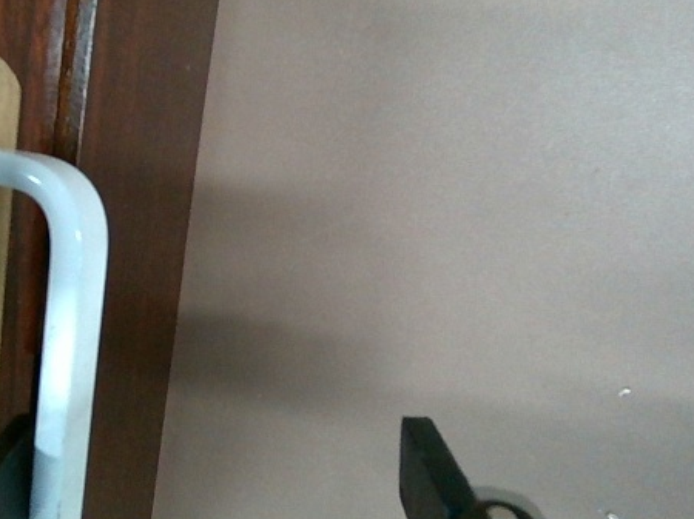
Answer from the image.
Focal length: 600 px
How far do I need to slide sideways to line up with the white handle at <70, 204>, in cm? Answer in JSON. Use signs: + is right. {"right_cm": -2.9}
